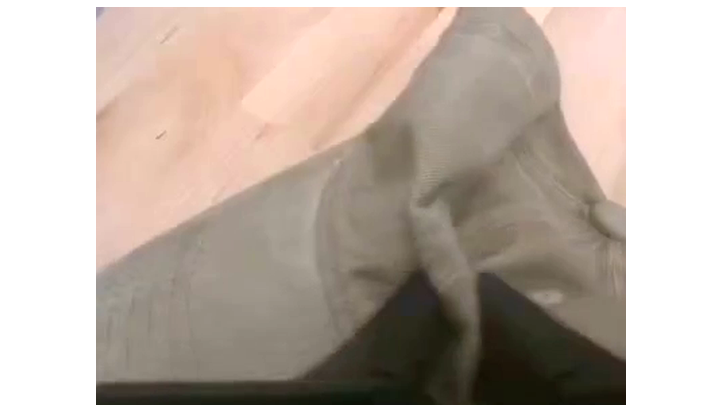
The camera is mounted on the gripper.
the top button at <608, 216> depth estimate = 15cm
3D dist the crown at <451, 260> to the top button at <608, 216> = 8cm
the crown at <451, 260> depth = 10cm
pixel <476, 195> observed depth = 14cm
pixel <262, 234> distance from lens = 16cm
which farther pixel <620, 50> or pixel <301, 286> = pixel <620, 50>
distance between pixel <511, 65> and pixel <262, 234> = 11cm
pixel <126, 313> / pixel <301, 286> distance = 6cm
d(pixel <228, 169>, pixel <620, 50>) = 19cm
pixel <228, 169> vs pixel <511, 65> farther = pixel <228, 169>
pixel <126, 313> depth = 16cm
